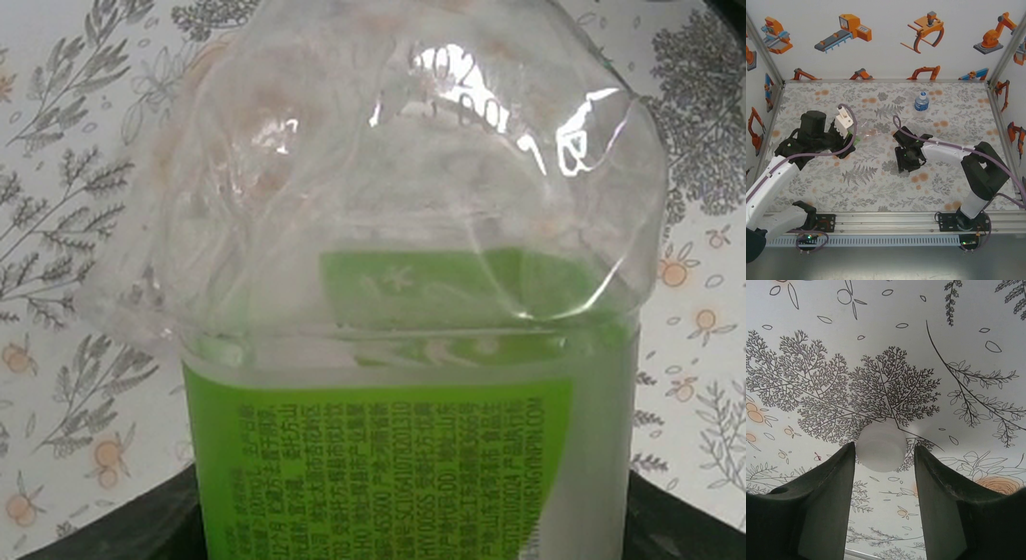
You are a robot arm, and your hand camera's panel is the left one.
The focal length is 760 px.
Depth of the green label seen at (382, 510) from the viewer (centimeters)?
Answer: About 7.6 centimeters.
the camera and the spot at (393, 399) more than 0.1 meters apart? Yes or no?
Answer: No.
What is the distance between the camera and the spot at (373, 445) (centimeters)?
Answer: About 7.5 centimeters.
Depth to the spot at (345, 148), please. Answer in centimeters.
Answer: About 8.7 centimeters.
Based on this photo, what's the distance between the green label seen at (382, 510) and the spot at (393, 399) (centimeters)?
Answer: About 1.2 centimeters.
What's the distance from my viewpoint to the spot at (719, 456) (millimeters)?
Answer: About 318 millimeters.
